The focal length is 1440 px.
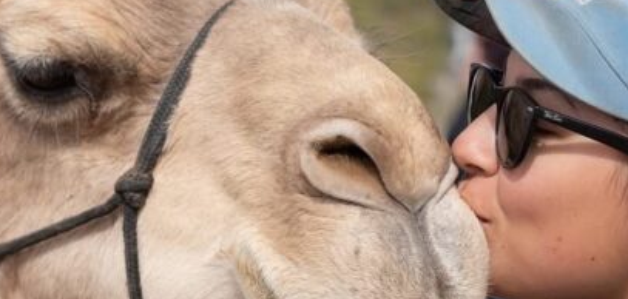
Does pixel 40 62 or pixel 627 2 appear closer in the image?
pixel 627 2

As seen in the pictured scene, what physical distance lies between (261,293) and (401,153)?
323 millimetres

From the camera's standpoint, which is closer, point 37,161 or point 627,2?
point 627,2

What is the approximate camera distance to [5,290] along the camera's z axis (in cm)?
259

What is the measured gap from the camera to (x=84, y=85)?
8.21 ft

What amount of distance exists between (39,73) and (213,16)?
0.32 meters

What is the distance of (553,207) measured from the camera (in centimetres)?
212

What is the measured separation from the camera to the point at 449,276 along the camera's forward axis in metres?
2.20

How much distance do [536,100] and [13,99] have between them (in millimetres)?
943

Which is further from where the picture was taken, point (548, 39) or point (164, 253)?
point (164, 253)

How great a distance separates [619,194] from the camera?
2.09m

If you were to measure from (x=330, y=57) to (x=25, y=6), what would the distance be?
1.76 ft

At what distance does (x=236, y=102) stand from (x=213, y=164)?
11 centimetres

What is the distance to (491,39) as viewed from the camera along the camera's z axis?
238 centimetres

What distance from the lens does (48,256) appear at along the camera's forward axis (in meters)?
2.54

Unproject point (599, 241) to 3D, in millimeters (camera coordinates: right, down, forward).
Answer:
(422, 136, 2108)

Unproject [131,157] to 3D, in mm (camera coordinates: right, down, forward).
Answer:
(-311, 15, 2505)

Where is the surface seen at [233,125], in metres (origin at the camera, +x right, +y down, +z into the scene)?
(-0.13, -0.04, 2.44)

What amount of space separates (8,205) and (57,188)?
10 cm

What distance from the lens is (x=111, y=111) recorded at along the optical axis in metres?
2.52

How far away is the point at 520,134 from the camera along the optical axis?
2.12 metres
